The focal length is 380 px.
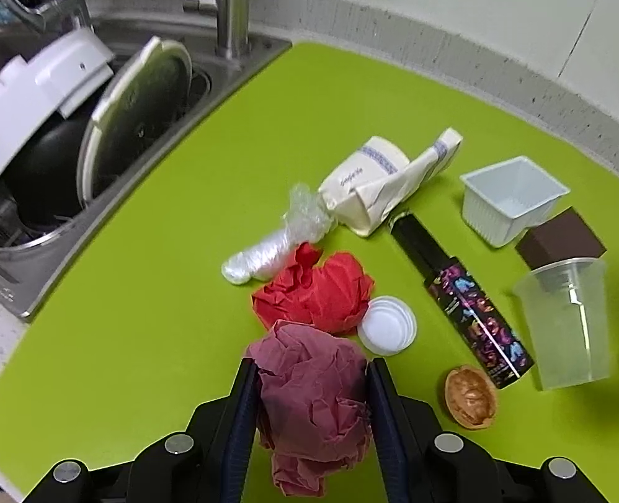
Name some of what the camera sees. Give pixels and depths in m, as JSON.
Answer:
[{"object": "green mat", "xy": [136, 305], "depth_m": 0.202}, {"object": "maroon paper wad", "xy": [312, 409], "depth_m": 0.105}]

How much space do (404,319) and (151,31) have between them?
0.486 metres

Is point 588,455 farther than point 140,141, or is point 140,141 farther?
point 140,141

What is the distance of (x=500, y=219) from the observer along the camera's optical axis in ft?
0.751

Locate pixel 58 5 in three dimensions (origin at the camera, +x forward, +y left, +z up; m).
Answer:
(0.350, 0.336, 0.339)

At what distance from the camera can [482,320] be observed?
19.6cm

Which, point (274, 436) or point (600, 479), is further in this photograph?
point (600, 479)

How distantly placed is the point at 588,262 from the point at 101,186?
340 millimetres

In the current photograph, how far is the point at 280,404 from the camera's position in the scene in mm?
108

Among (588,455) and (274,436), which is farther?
(588,455)

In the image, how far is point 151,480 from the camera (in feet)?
0.194

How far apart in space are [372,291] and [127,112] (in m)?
0.230

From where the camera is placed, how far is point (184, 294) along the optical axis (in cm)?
20.9

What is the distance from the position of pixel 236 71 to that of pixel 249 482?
36.7 centimetres

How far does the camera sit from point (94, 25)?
44.7cm

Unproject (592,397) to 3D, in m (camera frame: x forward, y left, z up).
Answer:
(0.194, -0.195, -0.097)

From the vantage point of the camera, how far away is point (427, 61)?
0.404 m

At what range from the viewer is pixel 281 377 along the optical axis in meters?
0.113
